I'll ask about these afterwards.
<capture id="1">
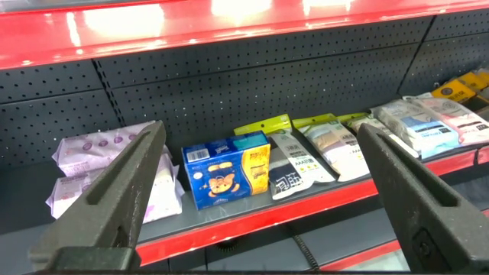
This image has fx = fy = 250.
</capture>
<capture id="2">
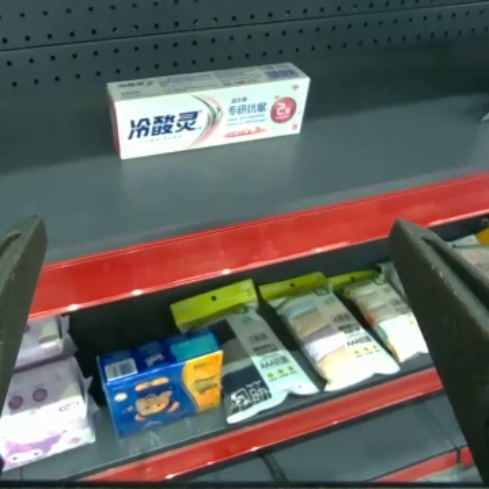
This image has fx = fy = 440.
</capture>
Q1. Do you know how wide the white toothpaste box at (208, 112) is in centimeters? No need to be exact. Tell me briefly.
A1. 7 cm

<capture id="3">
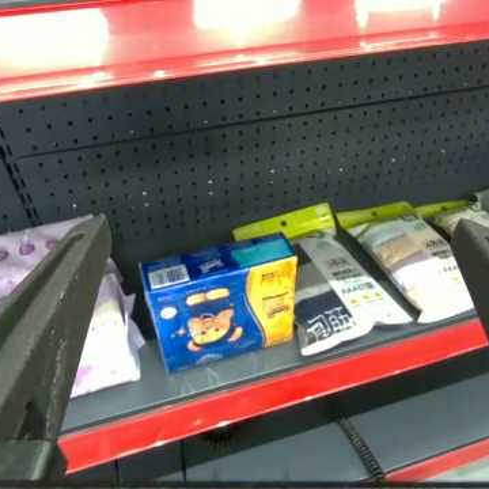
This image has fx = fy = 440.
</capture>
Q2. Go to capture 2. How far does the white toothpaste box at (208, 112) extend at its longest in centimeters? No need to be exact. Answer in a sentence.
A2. My estimate is 19 cm.

